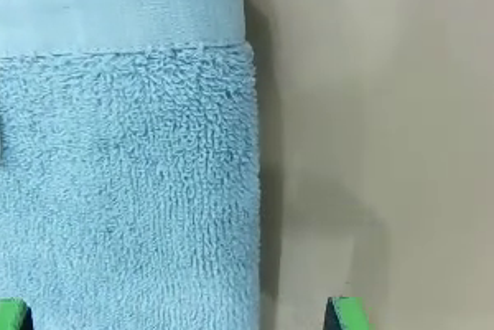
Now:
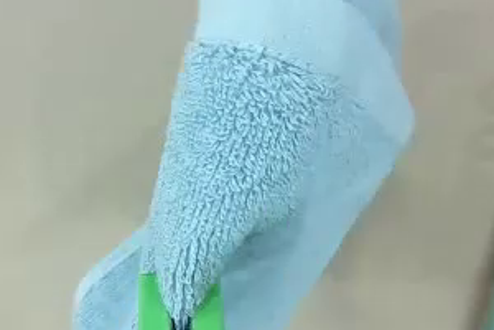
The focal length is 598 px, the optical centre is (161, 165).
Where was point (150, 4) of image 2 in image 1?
out of view
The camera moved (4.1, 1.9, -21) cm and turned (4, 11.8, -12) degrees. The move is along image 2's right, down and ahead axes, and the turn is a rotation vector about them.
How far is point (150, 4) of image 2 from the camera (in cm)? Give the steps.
In image 1: out of view, so can't triangulate
Estimated depth ≈ 36.3 cm
